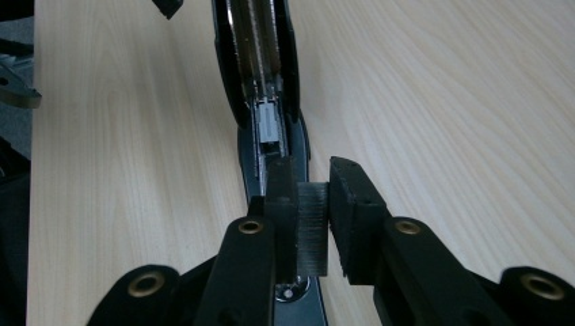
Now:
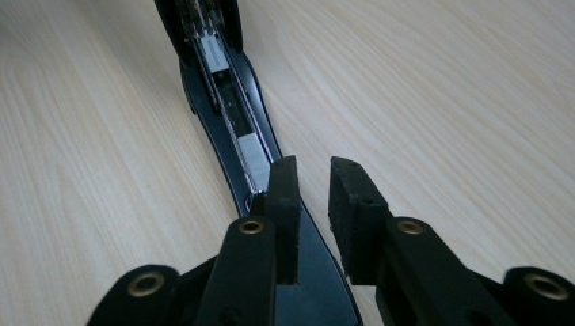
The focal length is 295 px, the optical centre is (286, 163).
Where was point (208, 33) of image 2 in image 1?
[267, 99]
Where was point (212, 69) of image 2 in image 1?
[262, 139]
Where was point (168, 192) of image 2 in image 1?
[200, 240]
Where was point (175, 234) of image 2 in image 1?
hidden
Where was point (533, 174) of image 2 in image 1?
out of view
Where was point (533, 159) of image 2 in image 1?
out of view
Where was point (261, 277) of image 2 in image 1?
on the gripper
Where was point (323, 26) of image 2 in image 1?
[393, 96]
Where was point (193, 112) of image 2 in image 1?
[240, 167]
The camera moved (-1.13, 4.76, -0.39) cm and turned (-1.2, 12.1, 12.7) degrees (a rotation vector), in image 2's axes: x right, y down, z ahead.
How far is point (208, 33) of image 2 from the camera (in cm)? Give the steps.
Match in image 1: (267, 99)
Lens distortion: small
Without the rotation = (267, 99) rotated by (1.2, -12.1, -12.7) degrees = (188, 103)
Shift in y = 103 - 33 = 70 px
Pixels from centre = 103 - 163 = -60 px
Depth = (focal length * move down - pixels from centre * move ahead) / shift = (295 * 4.76 - (-60) * (-0.39)) / 70 = (1404.2 - 23.4) / 70 = 1380.8 / 70 = 19.7 cm
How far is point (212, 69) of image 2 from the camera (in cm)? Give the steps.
Match in image 1: (262, 139)
Lens distortion: small
Without the rotation = (262, 139) rotated by (1.2, -12.1, -12.7) degrees = (192, 145)
Shift in y = 145 - 69 = 76 px
Pixels from centre = 145 - 163 = -18 px
Depth = (focal length * move down - pixels from centre * move ahead) / shift = (295 * 4.76 - (-18) * (-0.39)) / 76 = (1404.2 - 7.02) / 76 = 1397.18 / 76 = 18.4 cm
